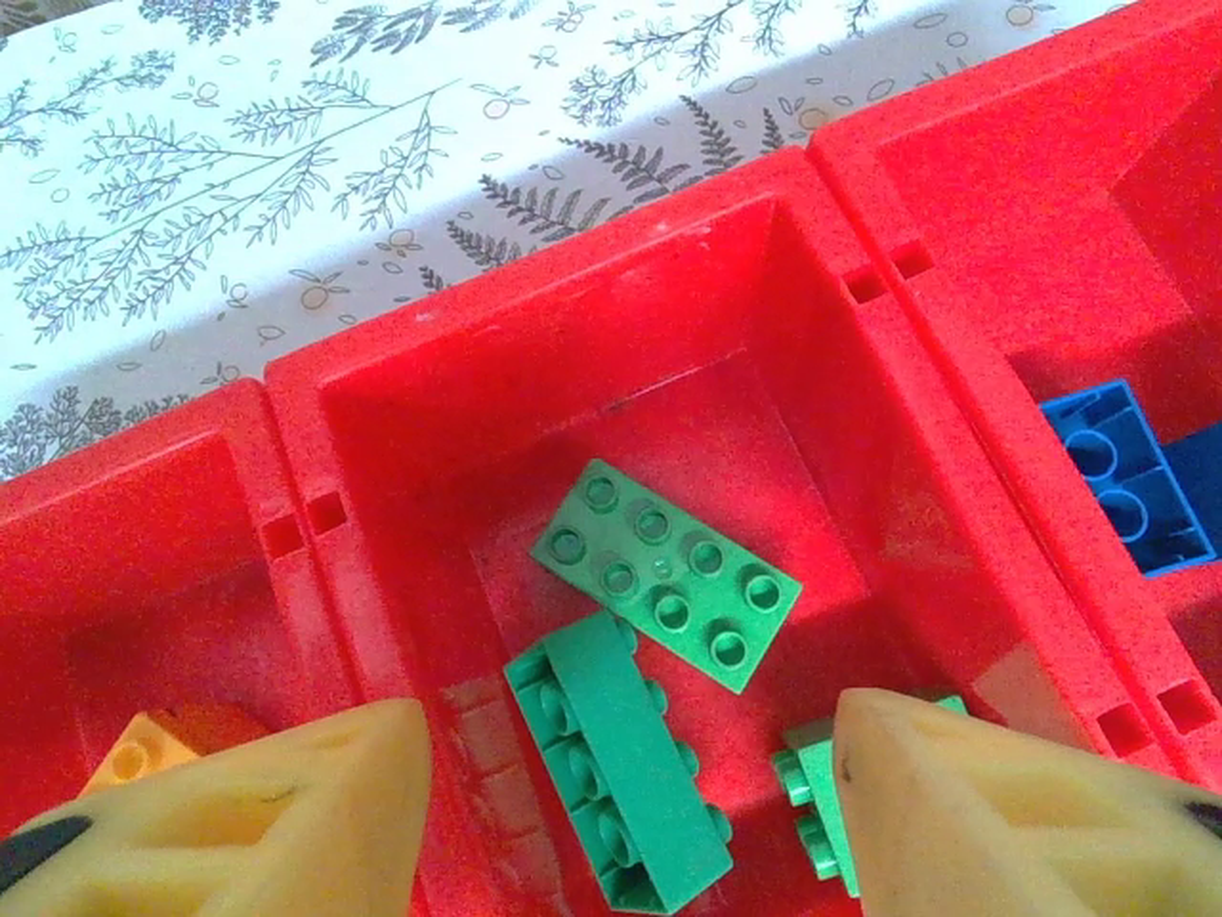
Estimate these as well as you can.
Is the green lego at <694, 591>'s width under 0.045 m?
yes
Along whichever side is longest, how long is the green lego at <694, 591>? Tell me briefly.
Approximately 0.062 m.
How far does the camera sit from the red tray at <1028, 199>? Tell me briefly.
0.204 m, roughly.
